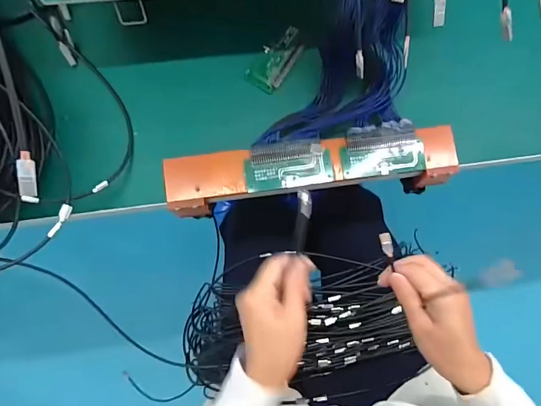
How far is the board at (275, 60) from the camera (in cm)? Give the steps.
Edge pixels: (298, 29), (257, 87)
True span ≈ 8.6 cm
Apparent span = √((298 - 257)² + (87 - 29)²) = 71 px
Focal length ≈ 370 px
Distance from the camera = focal length × true span / apparent span = 370 × 8.6 / 71 = 44.8 cm
